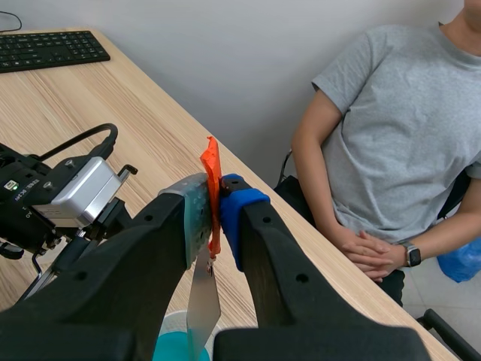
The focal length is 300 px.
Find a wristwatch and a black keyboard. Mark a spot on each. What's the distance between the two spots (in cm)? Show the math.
Wristwatch: pixel (413, 253), depth ≈ 71.3 cm
Black keyboard: pixel (24, 52), depth ≈ 61.3 cm
Offset across the image ≈ 98.8 cm
Depth offset = 71.3 - 61.3 = 10.0 cm
Straight-line distance = √(offset across the image² + depth offset²) = √(98.8² + 10.0²) = 99.3 cm
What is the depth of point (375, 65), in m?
0.736
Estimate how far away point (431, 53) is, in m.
0.684
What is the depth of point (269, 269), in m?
0.072
